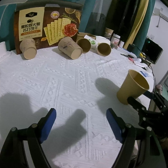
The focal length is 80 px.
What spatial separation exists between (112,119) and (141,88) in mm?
110

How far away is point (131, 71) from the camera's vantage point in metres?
0.18

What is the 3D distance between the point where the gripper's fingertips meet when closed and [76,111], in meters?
0.03

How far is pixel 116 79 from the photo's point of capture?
0.894 ft

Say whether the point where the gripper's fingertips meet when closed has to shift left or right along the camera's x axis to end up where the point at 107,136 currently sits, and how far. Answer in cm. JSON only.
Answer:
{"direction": "right", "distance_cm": 5.5}

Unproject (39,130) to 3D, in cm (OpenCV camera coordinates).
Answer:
(-4.5, 4.7, 6.1)

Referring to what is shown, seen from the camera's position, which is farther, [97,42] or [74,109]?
[97,42]

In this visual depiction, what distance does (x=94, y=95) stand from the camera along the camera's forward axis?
20.0 cm

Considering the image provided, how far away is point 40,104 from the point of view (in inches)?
5.72

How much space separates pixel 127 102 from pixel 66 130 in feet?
0.56

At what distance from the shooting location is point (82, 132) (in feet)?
0.42

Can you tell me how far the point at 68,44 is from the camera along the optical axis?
0.887ft

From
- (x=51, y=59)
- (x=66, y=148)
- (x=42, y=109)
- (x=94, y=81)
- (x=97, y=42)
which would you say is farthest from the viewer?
(x=97, y=42)

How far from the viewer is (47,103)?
152mm

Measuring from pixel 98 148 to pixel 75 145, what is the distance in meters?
0.04

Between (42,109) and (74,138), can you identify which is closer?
(74,138)

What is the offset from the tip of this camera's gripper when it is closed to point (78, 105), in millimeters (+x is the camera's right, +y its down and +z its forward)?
(-7, 5, 40)

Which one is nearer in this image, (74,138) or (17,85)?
(74,138)

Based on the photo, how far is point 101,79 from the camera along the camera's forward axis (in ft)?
0.83

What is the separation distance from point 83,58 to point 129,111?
10.21 inches

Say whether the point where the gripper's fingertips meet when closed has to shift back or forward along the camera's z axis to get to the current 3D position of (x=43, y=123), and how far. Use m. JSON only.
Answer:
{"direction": "back", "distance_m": 0.056}

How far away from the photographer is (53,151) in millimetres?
90

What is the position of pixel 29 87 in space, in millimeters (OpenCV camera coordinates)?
(-137, 6, 166)

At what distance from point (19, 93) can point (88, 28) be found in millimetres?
1430

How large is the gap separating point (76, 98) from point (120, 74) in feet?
0.74

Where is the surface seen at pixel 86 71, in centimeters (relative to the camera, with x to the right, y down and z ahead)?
(0.9, -4.3, 26.4)

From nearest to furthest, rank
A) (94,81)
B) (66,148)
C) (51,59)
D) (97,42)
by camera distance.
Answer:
(66,148) → (94,81) → (51,59) → (97,42)
